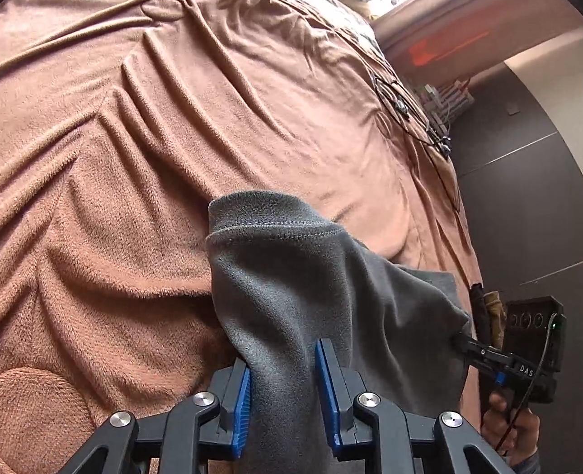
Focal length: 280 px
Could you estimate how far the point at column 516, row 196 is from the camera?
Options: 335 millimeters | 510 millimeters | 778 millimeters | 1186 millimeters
1186 millimeters
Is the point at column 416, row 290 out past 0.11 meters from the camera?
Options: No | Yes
Yes
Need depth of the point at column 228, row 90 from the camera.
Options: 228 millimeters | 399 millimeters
228 millimeters
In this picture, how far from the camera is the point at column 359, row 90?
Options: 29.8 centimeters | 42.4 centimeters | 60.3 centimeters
42.4 centimeters
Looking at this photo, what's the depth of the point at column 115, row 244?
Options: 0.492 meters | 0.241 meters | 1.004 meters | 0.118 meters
0.118 meters
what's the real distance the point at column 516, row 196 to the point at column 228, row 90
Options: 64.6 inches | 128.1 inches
64.6 inches
